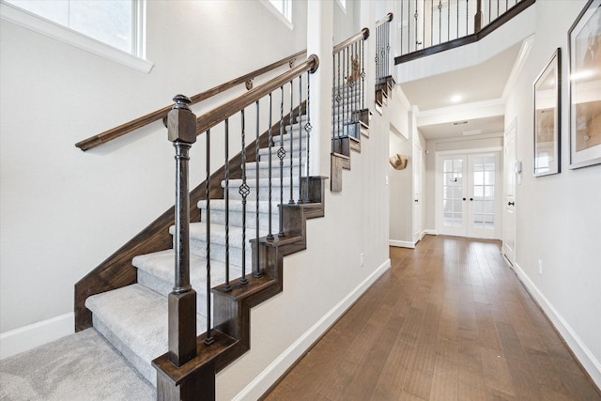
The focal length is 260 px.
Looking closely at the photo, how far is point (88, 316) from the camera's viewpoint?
5.28ft

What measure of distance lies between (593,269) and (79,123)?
124 inches

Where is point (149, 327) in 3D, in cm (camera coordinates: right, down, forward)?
(-73, 61, 124)

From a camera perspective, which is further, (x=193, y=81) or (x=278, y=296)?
(x=193, y=81)

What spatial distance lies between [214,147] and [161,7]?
1.14 metres

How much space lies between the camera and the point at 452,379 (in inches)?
54.4

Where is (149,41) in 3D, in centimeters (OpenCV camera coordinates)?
(-114, -120, 193)

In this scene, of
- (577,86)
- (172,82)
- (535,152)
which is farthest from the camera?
(535,152)

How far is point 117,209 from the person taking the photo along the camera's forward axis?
69.9 inches

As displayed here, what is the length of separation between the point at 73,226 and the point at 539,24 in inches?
166

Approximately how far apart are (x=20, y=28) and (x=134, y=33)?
0.67 m

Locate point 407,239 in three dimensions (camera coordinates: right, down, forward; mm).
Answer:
(1986, 717, 4762)

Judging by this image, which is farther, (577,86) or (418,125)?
(418,125)

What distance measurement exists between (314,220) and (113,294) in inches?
54.2

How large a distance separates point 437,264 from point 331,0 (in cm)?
339

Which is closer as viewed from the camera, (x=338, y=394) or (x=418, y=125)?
(x=338, y=394)

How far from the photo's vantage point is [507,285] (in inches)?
110

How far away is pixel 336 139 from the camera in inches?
85.2

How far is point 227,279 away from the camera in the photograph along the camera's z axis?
1181mm

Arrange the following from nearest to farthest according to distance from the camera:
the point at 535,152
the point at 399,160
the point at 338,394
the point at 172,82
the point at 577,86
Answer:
the point at 338,394 < the point at 577,86 < the point at 172,82 < the point at 535,152 < the point at 399,160

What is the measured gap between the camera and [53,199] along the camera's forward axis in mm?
1498

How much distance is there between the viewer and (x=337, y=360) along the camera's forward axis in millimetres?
1549

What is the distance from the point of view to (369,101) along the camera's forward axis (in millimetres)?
2648
